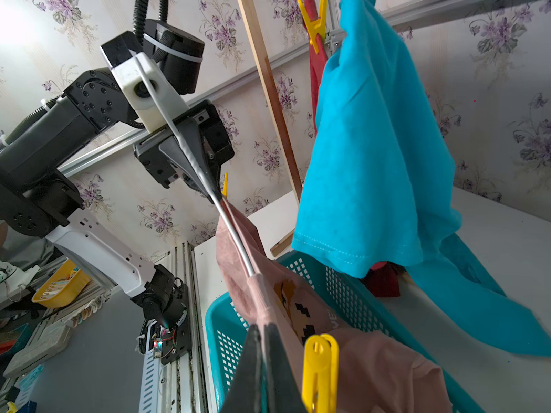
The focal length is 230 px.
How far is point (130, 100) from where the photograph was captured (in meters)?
0.188

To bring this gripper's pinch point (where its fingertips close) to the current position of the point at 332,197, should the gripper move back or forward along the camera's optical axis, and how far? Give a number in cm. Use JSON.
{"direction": "forward", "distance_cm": 7.2}

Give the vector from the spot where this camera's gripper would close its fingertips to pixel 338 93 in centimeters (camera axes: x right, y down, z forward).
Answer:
(4.3, -11.2, 4.3)

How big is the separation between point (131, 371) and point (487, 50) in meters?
0.964

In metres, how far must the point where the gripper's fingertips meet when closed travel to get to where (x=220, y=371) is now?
0.311

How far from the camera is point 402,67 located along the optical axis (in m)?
0.180

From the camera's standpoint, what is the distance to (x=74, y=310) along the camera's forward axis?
739mm

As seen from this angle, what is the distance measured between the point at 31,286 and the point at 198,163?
133.6 cm

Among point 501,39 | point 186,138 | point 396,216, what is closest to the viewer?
point 396,216

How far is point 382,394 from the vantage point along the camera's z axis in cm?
26.0

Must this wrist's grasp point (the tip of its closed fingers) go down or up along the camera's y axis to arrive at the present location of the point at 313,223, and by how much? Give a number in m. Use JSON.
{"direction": "up", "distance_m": 0.037}

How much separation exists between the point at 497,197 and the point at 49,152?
0.863 meters

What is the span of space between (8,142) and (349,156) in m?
0.445

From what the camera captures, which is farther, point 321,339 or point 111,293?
point 111,293

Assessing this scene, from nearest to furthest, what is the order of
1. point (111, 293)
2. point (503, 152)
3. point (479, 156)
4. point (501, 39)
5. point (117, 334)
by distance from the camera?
point (501, 39) → point (503, 152) → point (479, 156) → point (117, 334) → point (111, 293)

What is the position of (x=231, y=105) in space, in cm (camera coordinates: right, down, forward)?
(-14.2, -30.3, 73.1)

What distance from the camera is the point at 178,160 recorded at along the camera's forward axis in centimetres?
22.9

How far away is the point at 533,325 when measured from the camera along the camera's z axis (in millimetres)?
348

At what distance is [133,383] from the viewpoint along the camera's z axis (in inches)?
19.12

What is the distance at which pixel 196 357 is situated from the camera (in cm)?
48.7

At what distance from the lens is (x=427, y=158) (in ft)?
0.665

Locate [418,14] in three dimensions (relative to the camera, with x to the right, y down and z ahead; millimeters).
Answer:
(291, -368, 495)

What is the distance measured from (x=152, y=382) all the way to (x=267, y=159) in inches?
26.61

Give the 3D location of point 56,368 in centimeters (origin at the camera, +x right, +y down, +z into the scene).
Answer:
(-58.8, 40.4, 58.1)

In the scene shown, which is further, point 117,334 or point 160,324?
point 117,334

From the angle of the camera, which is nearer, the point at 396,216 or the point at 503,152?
the point at 396,216

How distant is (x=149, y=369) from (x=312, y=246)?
53.0 centimetres
